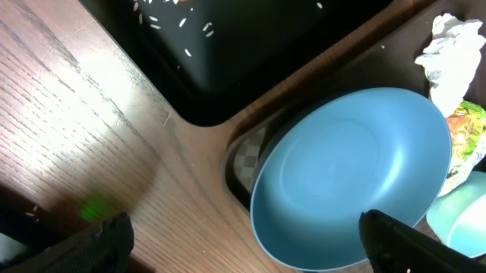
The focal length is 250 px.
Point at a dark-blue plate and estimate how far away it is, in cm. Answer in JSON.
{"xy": [349, 174], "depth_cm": 27.6}
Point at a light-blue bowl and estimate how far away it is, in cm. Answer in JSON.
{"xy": [463, 216], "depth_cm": 28.0}
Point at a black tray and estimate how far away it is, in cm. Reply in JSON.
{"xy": [227, 68], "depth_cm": 20.4}
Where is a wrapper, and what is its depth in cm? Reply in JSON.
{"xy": [467, 140], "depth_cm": 25.5}
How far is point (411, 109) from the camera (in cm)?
22.0
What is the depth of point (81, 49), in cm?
17.9
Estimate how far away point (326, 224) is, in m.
0.291
